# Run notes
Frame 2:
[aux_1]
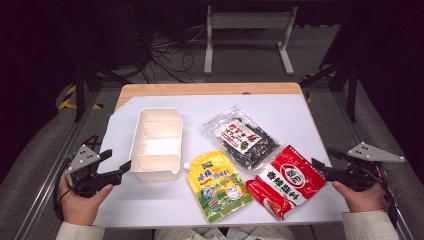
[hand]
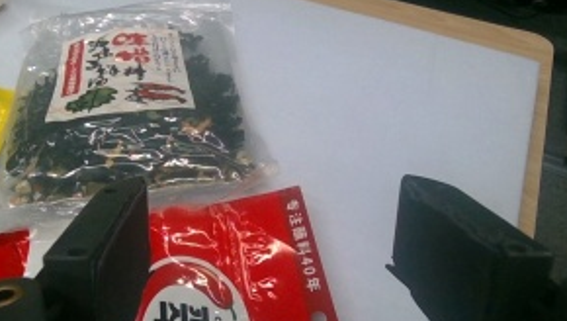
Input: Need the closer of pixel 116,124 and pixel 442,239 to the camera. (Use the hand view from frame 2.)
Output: pixel 442,239
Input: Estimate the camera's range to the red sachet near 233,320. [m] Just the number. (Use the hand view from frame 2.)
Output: 0.207
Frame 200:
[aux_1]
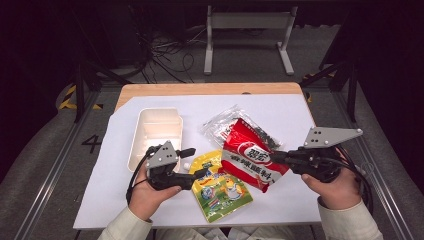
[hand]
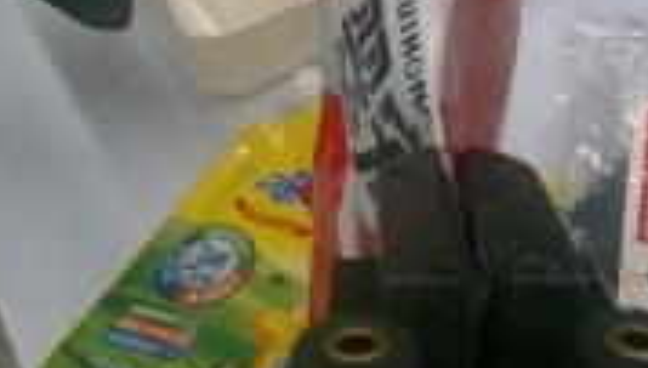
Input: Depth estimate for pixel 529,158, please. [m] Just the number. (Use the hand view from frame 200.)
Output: 0.375
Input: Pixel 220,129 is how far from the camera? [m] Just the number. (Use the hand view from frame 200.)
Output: 0.406
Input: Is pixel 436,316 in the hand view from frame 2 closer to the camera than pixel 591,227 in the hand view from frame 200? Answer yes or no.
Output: Yes
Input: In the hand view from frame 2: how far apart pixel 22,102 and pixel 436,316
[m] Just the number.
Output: 0.311
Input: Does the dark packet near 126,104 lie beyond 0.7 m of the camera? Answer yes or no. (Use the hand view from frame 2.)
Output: No
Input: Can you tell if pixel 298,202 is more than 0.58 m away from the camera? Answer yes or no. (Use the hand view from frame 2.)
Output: No
